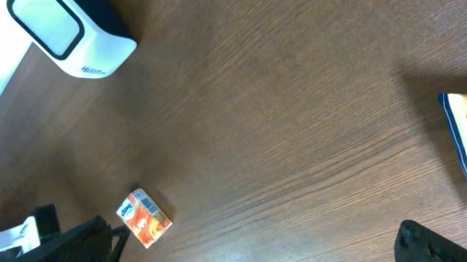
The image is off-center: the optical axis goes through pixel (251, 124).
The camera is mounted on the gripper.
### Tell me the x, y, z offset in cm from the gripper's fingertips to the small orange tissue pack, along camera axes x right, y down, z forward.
(-16.2, 10.1, 34.8)

